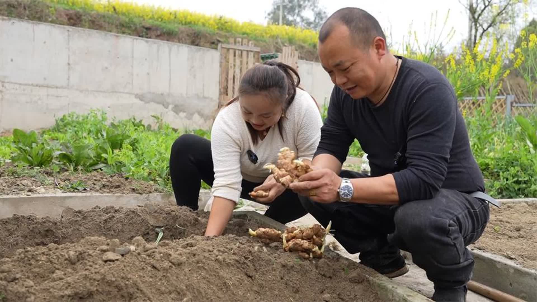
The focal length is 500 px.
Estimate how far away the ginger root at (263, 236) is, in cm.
238.9
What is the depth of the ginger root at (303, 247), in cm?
223.4
